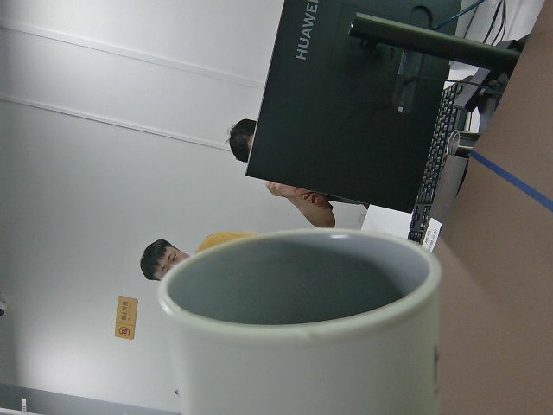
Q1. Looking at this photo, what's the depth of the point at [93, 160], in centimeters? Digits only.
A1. 256.7

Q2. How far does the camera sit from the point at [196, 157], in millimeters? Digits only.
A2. 2586

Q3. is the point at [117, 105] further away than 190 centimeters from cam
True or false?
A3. true

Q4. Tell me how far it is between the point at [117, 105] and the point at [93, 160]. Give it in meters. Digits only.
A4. 0.393

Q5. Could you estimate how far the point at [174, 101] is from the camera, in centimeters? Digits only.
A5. 246.0

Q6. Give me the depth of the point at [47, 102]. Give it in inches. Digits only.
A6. 95.8

